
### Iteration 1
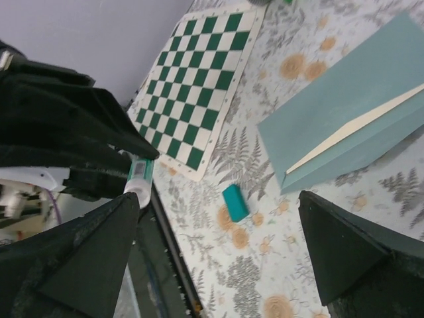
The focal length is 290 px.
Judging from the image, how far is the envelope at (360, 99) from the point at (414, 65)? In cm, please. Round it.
About 6 centimetres

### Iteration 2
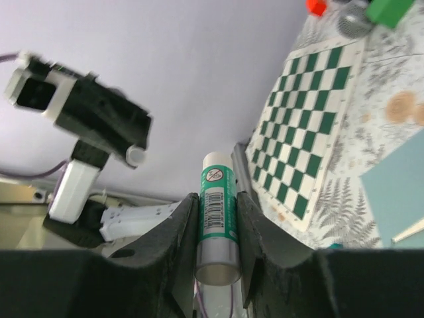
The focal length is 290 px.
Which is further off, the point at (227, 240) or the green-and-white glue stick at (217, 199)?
The green-and-white glue stick at (217, 199)
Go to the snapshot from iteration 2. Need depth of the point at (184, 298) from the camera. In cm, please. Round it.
About 9 centimetres

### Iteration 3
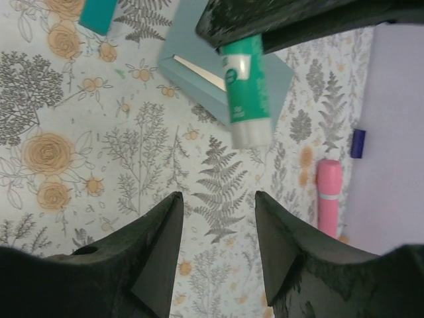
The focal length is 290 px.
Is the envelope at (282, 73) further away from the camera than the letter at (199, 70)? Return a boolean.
True
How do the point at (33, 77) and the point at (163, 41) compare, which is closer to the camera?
The point at (33, 77)
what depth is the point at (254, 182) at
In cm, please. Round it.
About 45 centimetres
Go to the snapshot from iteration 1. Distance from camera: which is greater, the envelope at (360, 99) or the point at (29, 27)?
The point at (29, 27)
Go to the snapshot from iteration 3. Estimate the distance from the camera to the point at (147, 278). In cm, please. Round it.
About 8 centimetres
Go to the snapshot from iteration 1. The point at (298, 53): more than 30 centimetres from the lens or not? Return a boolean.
True
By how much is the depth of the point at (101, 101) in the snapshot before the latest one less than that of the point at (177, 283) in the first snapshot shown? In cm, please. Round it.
13 centimetres
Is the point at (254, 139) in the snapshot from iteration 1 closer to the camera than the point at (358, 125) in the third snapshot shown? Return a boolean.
True
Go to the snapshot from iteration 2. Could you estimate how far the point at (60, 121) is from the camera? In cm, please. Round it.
About 35 centimetres
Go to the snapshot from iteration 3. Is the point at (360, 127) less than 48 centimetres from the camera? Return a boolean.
False
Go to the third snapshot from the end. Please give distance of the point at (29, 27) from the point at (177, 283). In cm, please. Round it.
About 64 centimetres
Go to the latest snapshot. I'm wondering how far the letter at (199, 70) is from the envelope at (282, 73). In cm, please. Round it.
About 16 centimetres
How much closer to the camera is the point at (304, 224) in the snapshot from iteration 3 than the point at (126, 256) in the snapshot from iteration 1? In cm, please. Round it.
3 centimetres
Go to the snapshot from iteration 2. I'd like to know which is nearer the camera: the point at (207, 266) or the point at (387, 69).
The point at (207, 266)
